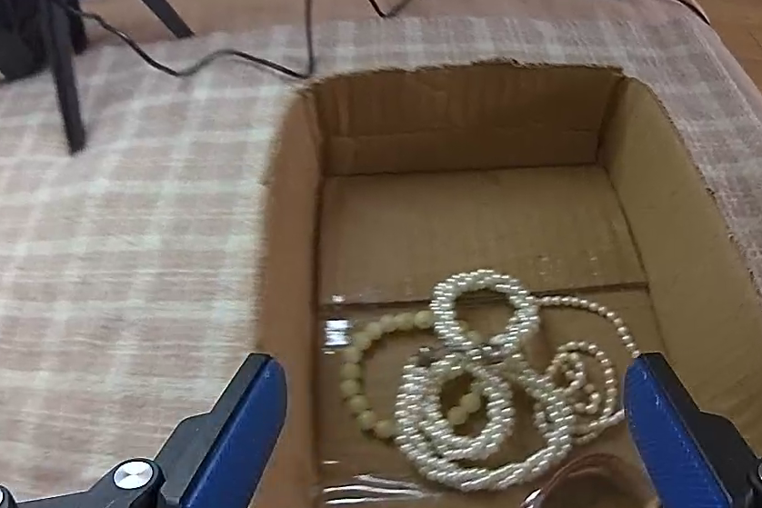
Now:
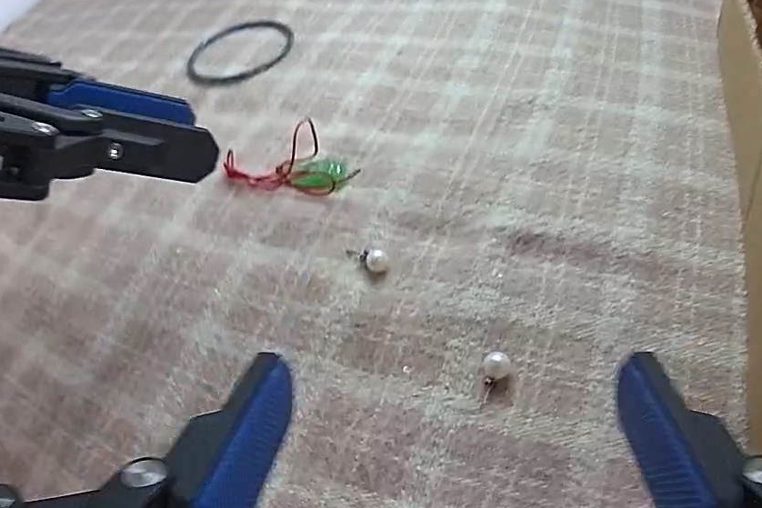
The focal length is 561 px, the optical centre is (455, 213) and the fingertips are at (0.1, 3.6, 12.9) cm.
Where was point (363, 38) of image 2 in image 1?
out of view
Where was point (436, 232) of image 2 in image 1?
[57, 485]
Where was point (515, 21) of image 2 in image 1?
[115, 203]
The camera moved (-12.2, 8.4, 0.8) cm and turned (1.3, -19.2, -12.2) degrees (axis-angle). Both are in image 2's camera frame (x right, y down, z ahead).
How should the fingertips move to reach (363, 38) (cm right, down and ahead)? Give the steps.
Match in image 1: out of view, so can't triangulate
Estimated depth ≈ 31.8 cm
Right of the camera ≈ -5.5 cm
Down from the camera ≈ -10.4 cm
Offset = (right, down, depth) - fingertips = (-5.5, -10.4, 31.8) - (0.1, 3.6, 12.9) = (-5.6, -14.0, 18.9) cm
Is that point where the fingertips would close? no
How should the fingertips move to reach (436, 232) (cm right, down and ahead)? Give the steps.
Match in image 1: (57, 485)
Lens distortion: too large to triangulate
Estimated depth ≈ 21.7 cm
Right of the camera = (x - centre x) × depth / focal length = (436 - 455) × 21.7 / 561 = -0.7 cm
Down from the camera = (y - centre y) × depth / focal length = (232 - 213) × 21.7 / 561 = 0.7 cm
Offset = (right, down, depth) - fingertips = (-0.7, 0.7, 21.7) - (0.1, 3.6, 12.9) = (-0.8, -2.9, 8.8) cm
Is that point where the fingertips would close? no
